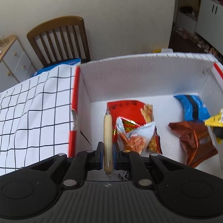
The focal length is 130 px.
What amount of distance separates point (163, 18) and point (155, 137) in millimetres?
1107

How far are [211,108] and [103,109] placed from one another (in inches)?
9.69

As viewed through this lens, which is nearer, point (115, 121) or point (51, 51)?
point (115, 121)

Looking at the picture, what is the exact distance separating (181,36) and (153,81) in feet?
7.986

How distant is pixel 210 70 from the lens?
204 millimetres

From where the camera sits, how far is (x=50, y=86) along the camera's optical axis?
310mm

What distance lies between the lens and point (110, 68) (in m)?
0.208

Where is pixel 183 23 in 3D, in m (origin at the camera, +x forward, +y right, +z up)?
(1.858, 1.476, 1.793)

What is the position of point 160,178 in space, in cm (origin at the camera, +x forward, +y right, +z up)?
(6.7, 3.0, -4.1)

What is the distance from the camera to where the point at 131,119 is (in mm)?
197

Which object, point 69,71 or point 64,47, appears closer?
point 69,71

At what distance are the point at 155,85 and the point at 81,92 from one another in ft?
0.485

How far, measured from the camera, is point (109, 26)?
835 millimetres

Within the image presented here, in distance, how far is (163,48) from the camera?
43.47 inches

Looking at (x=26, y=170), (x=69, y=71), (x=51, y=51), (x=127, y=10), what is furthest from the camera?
(x=51, y=51)

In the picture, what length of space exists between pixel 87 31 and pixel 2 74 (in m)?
0.672

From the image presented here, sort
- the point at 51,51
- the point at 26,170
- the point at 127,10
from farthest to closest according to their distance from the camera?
the point at 51,51 → the point at 127,10 → the point at 26,170

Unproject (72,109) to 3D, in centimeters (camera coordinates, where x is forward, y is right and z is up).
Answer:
(15.4, -4.8, 0.3)

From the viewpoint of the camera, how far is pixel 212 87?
21.2 centimetres

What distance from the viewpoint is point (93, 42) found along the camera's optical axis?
3.013 feet

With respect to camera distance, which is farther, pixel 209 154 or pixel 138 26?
pixel 138 26

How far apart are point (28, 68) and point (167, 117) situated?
100.4cm

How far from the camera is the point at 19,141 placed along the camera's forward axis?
0.244 meters
